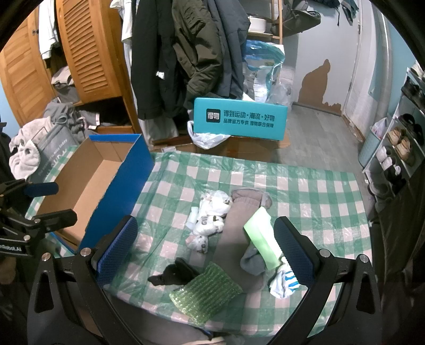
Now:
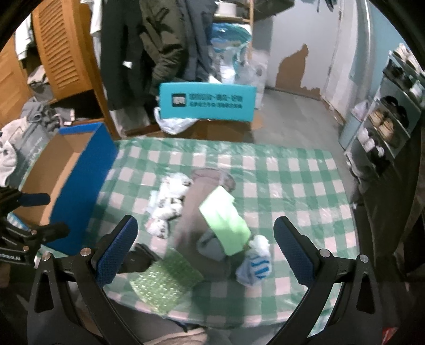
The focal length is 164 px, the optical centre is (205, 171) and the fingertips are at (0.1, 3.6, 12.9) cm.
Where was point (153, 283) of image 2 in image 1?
[193, 296]
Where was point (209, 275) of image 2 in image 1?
[247, 288]
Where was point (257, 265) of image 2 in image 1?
[290, 279]
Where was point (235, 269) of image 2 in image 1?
[269, 282]
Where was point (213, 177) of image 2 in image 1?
[254, 197]
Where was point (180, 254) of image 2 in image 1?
[221, 268]
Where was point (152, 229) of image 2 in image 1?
[193, 245]
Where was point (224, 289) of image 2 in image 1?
[257, 300]
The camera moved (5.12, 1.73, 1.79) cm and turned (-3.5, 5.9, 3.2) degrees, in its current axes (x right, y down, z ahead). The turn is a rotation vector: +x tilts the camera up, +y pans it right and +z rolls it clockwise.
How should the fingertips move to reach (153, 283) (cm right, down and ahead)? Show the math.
Match in image 1: (193, 296)
Lens distortion: too large to triangulate
Estimated depth ≈ 21.0 cm
Right of the camera ≈ -8.4 cm
Down from the camera ≈ 18.1 cm
From the fingertips = (right, down, depth) − fingertips = (-8.4, 18.1, 21.0) − (0.1, 3.6, 12.9) = (-8.5, 14.5, 8.1) cm
Between the fingers? no
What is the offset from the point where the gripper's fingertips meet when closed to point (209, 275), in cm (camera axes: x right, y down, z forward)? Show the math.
Match in image 1: (247, 288)
Lens distortion: too large to triangulate
Estimated depth ≈ 22.8 cm
Right of the camera ≈ 0.6 cm
Down from the camera ≈ 16.9 cm
From the fingertips = (right, down, depth) − fingertips = (0.6, 16.9, 22.8) − (0.1, 3.6, 12.9) = (0.5, 13.3, 9.9) cm
Between the fingers? no
